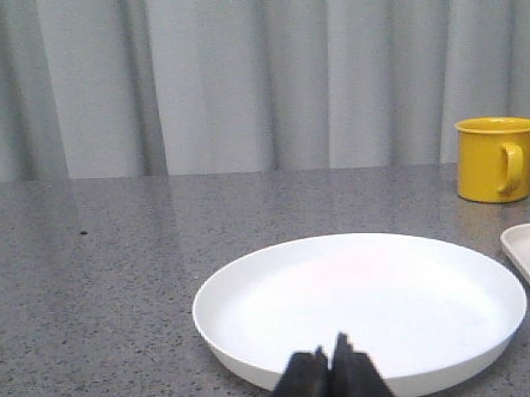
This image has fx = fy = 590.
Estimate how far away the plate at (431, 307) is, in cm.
31.9
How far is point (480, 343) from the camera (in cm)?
30.8
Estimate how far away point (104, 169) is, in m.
0.711
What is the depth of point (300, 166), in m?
0.722
